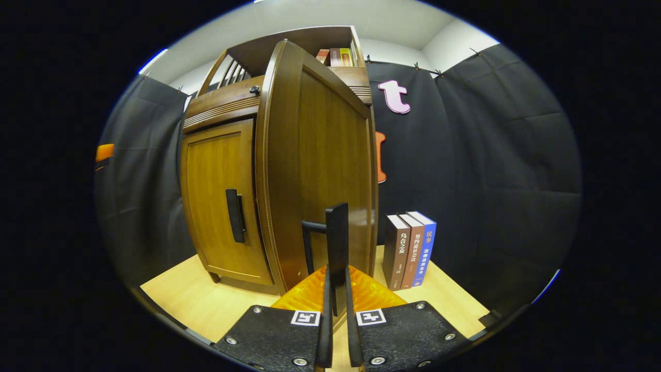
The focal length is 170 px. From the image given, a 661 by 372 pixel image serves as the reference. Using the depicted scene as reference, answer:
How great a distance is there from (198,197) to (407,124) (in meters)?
1.093

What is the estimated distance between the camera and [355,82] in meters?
0.333

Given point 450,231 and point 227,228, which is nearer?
point 227,228

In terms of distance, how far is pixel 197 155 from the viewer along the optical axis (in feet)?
1.133

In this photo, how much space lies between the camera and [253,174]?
363 millimetres

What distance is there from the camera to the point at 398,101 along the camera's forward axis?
862 mm

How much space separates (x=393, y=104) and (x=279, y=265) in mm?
1099

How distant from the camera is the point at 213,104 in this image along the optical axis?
32.9cm

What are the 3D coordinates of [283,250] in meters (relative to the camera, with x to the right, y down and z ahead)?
(-0.044, 0.064, 0.139)

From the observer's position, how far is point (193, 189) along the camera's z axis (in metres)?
0.356

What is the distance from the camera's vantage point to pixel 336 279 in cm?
12.1

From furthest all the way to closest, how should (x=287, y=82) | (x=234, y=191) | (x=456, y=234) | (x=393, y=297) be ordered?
(x=456, y=234) > (x=234, y=191) > (x=287, y=82) > (x=393, y=297)

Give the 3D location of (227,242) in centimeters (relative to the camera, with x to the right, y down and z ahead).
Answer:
(-30.0, 17.2, 38.4)

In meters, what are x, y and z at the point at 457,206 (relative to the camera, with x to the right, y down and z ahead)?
(0.804, 0.121, 0.834)

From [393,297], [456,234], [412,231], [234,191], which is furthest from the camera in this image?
[456,234]

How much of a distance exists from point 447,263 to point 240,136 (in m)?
1.372

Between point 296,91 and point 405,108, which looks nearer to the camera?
point 296,91

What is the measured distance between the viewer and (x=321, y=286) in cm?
10.1

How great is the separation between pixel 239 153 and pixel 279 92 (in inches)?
11.30

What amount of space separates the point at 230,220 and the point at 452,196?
1144mm

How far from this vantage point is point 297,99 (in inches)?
5.63

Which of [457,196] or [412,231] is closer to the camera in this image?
[412,231]

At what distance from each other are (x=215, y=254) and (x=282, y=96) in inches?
21.24
